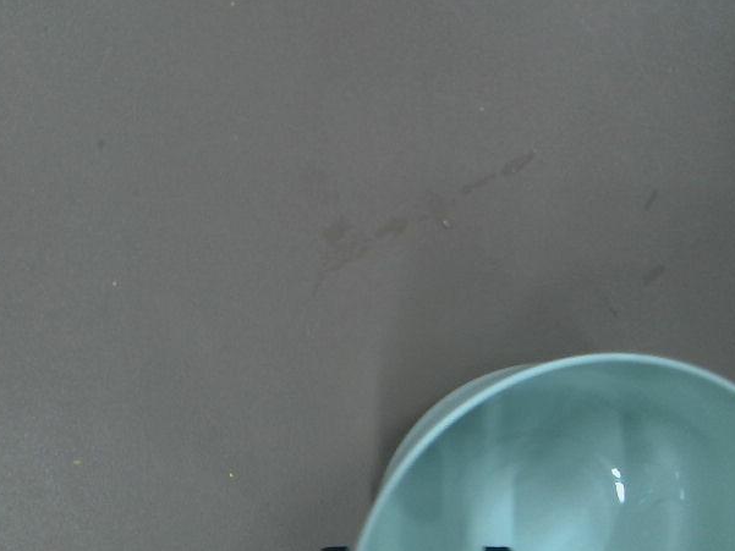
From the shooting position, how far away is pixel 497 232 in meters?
0.172

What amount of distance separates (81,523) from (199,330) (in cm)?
6.5

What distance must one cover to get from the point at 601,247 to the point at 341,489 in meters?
0.108

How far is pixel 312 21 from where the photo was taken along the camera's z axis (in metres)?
0.165

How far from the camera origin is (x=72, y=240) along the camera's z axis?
6.37 inches

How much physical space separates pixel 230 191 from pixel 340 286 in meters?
0.042

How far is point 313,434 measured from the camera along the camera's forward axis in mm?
170

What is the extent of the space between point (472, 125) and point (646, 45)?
6.0 cm

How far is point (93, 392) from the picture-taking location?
0.164m

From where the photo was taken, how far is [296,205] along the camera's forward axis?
16.7cm

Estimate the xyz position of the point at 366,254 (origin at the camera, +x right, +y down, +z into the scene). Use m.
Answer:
(0.000, -0.006, 0.169)

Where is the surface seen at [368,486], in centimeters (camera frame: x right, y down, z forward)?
(0.0, 6.4, 17.2)

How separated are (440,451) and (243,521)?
0.203ft

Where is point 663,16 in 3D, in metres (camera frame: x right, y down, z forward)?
(0.092, -0.080, 0.173)

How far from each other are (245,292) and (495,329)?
0.249 ft

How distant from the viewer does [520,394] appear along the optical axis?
168 millimetres

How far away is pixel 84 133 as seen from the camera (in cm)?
16.1

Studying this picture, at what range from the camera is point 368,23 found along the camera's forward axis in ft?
0.546
